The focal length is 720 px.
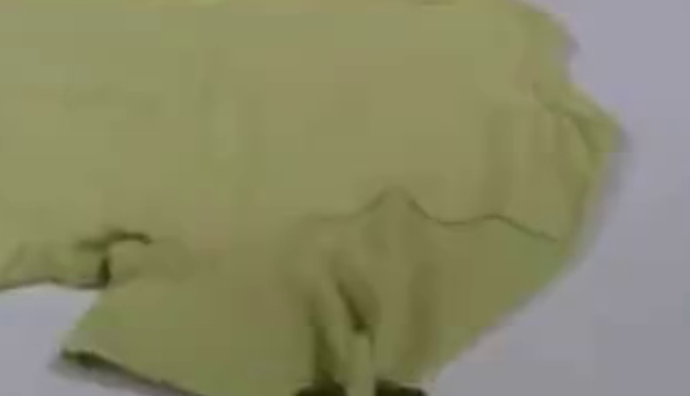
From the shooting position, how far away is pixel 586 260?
0.295 m

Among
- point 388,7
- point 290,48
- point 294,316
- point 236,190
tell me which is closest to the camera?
point 294,316

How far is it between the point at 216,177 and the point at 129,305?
3.97 inches

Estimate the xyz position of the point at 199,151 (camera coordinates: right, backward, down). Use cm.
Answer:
(-7.5, -37.3, -2.3)

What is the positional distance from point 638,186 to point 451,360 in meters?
0.155

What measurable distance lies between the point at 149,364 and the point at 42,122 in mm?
213

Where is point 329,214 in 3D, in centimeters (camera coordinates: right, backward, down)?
(-0.7, -32.1, 0.8)

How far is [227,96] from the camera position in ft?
1.397

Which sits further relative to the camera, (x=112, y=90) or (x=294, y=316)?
(x=112, y=90)

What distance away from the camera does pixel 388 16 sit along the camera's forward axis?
533 mm

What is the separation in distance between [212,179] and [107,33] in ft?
0.705

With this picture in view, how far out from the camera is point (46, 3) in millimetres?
555

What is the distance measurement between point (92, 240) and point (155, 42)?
0.754 feet

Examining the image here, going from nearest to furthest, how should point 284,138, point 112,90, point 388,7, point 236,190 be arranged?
1. point 236,190
2. point 284,138
3. point 112,90
4. point 388,7

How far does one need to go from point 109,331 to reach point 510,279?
0.153 m

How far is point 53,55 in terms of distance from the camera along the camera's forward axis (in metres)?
0.480

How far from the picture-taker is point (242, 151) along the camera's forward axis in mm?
373

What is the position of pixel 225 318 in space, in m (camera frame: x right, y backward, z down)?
(-0.043, -0.259, 0.044)

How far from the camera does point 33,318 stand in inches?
10.43

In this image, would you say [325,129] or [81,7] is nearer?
[325,129]

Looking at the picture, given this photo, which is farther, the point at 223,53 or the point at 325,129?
the point at 223,53

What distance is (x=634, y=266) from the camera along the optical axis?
29.1 centimetres

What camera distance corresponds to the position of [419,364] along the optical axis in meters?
0.245
